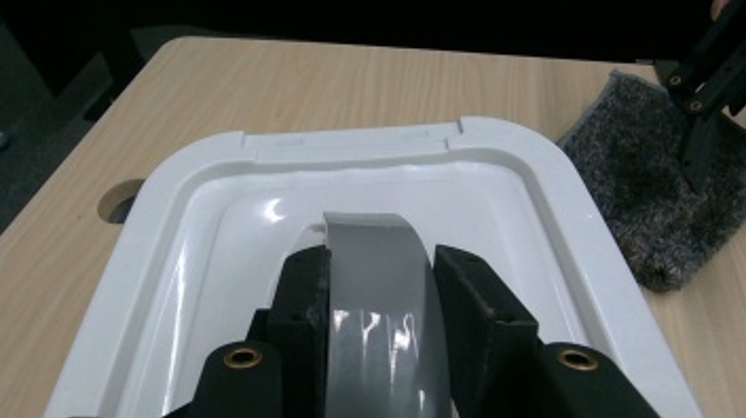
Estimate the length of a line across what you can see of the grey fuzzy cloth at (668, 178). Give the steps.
True span: about 12.8 cm
Edges: (588, 111), (732, 232)
Span in pixels = sqrt((732 - 588)^2 + (232 - 111)^2) = 188 px
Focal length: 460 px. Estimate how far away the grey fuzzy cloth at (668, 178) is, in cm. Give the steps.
Depth = focal length * true span / span in pixels = 460 * 12.8 / 188 = 31.3 cm
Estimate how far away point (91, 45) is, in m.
1.37
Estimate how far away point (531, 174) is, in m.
0.17
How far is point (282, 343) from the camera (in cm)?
7.2
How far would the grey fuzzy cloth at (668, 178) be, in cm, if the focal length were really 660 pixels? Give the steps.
Depth = focal length * true span / span in pixels = 660 * 12.8 / 188 = 44.9 cm
